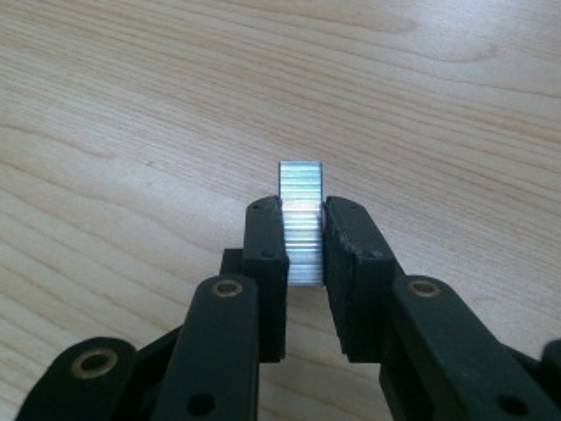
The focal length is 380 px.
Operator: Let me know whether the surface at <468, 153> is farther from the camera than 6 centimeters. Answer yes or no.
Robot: yes
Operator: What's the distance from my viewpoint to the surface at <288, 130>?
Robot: The estimated depth of the surface at <288, 130> from the camera is 14.0 centimeters.
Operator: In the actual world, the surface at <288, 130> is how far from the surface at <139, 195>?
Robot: A straight line from the surface at <288, 130> to the surface at <139, 195> would be 5.8 centimeters long.
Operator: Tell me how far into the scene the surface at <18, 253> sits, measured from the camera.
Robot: The scene depth at the surface at <18, 253> is 12.6 centimeters.
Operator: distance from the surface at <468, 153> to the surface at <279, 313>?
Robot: Going straight from the surface at <468, 153> to the surface at <279, 313> covers 10.0 centimeters.
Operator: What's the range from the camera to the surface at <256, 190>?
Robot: The surface at <256, 190> lies at roughly 13.3 centimeters from the camera.
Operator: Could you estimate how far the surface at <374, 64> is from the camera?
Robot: From the lens, the surface at <374, 64> is about 14.8 centimeters away.
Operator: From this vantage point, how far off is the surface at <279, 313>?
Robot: The range from the camera to the surface at <279, 313> is 7.5 centimeters.
